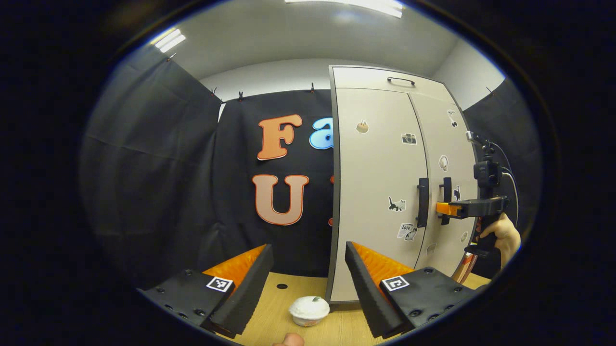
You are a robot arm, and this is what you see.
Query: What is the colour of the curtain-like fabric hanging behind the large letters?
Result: Black
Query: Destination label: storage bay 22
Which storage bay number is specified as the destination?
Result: Bay 22
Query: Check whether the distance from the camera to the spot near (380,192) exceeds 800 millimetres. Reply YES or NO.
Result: NO
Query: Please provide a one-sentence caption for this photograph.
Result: A wide-angle view from a gripper shows a pale cabinet decorated with stickers beside a dark backdrop bearing large letters.
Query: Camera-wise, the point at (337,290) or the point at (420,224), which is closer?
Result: point at (420,224)
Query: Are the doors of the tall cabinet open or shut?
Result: Shut
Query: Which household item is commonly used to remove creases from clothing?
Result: An iron
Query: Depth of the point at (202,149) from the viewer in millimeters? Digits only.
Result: 787
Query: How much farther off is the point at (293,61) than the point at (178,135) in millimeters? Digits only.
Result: 1012
